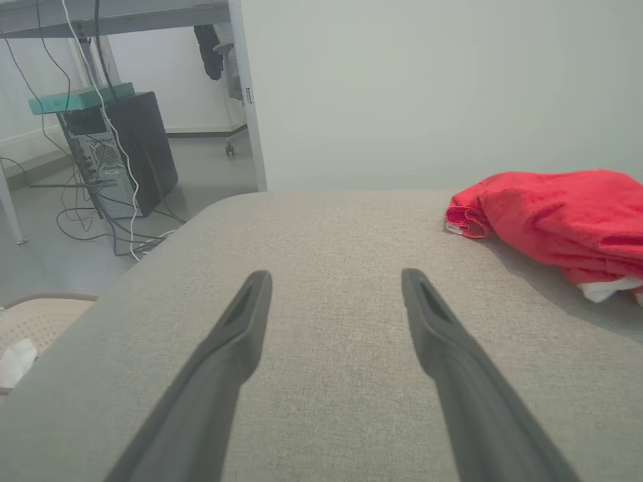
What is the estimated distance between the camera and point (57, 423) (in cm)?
24.1

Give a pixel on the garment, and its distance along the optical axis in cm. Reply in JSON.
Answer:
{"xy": [583, 224], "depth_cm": 23.4}

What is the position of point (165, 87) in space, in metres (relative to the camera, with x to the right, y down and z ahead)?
(-1.230, -1.212, 2.637)

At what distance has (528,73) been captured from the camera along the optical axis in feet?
2.178

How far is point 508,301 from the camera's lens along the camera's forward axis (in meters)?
0.276

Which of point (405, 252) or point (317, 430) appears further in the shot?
point (405, 252)

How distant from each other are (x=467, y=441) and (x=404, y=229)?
0.346m

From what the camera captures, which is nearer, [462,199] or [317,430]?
[317,430]

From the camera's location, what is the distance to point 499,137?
73.9 centimetres

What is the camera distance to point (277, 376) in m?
0.247

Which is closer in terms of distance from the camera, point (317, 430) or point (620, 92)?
point (317, 430)

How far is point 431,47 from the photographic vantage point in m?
0.673

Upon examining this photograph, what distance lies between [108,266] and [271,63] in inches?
39.47

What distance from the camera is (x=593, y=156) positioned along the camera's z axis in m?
0.720

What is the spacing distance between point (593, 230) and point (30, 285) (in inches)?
62.41

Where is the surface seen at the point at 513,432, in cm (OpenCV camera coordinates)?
(3.3, 3.3, 5.5)

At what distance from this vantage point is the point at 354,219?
0.434m

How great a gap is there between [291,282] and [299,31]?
619mm
